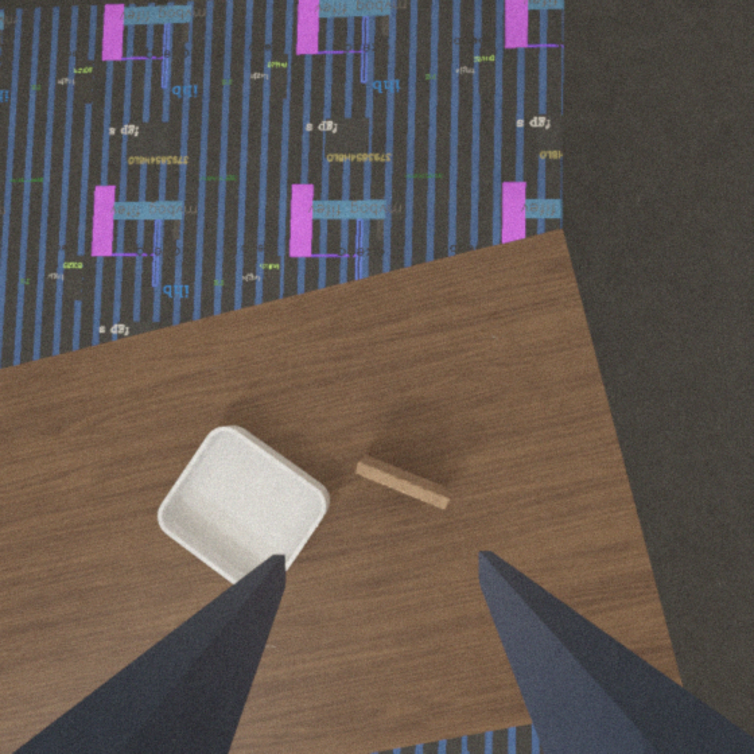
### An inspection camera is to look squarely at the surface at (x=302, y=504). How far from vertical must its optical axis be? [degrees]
0

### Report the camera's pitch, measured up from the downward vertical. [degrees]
5

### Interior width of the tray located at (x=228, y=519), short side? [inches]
3

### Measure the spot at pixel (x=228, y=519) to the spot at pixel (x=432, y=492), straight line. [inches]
6

